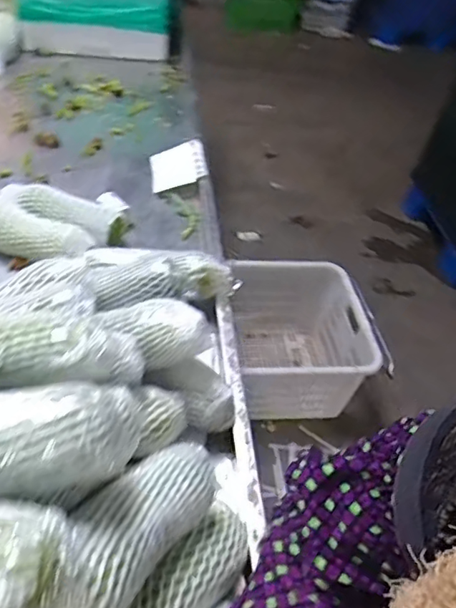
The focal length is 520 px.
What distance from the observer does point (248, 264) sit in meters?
1.571

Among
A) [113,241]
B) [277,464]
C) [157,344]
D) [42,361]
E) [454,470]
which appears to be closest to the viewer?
[454,470]

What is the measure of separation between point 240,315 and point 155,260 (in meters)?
0.999

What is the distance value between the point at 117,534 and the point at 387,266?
6.249 feet

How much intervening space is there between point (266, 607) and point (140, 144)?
964 mm

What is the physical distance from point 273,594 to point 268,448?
3.985 feet

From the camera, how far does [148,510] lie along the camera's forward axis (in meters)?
0.438

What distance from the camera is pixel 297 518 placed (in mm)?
337

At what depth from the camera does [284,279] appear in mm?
1596

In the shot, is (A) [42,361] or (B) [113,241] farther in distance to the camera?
(B) [113,241]

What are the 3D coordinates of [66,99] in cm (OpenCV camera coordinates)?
(-39.8, -50.4, 124.3)

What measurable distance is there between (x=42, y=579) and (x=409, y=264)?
2.059 metres

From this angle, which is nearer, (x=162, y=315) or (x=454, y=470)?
(x=454, y=470)

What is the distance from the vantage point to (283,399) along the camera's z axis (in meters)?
1.505

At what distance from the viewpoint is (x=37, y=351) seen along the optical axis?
1.521 feet

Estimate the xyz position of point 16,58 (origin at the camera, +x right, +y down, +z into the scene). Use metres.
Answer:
(-0.558, -0.646, 1.310)

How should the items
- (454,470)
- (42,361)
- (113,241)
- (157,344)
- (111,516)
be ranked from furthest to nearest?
(113,241)
(157,344)
(42,361)
(111,516)
(454,470)

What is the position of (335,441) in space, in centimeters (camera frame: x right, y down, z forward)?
(30.2, 38.6, 153.7)

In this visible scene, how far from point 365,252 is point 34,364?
75.02 inches

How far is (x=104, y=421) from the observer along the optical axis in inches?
15.14

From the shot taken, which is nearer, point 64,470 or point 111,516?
point 64,470

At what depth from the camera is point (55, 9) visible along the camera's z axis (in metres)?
1.355

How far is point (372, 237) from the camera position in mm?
2218
